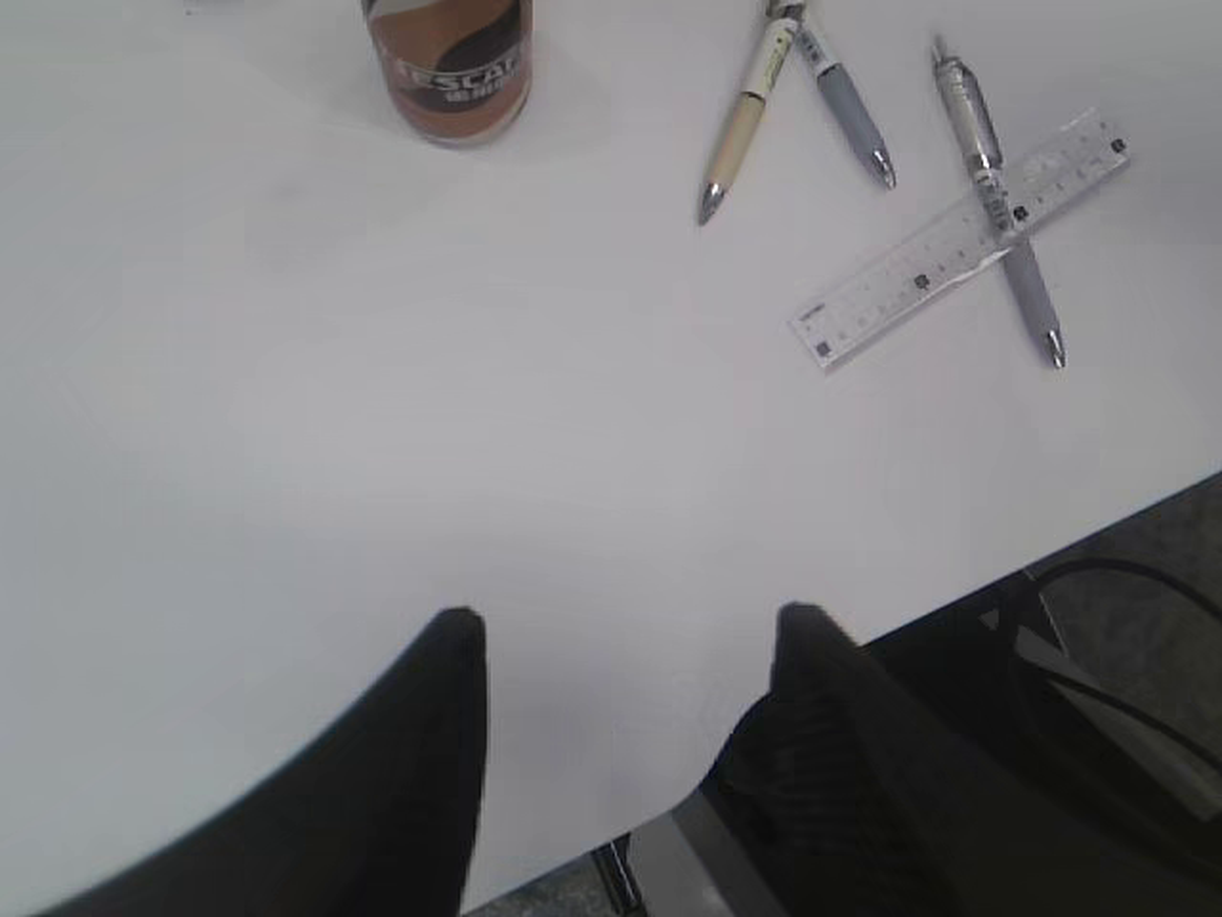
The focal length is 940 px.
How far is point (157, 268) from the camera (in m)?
0.37
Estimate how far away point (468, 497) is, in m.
0.38
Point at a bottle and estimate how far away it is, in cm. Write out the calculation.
Location: (455, 56)
Edges: (384, 72), (529, 72)
Size in the image = 529 - 384 = 145 px
Real size ≈ 5.3 cm
Depth = focal length · real size / size in the image = 940 · 5.3 / 145 = 34.4 cm
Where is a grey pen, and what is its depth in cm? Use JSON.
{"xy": [957, 81], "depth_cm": 40.1}
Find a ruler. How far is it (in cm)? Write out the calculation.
Location: (1054, 176)
Edges: (807, 346), (1121, 132)
Size in the image = √((1121 - 807)² + (346 - 132)²) = 380 px
Real size ≈ 17.0 cm
Depth = focal length · real size / size in the image = 940 · 17.0 / 380 = 42.1 cm
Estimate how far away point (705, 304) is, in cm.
39.2
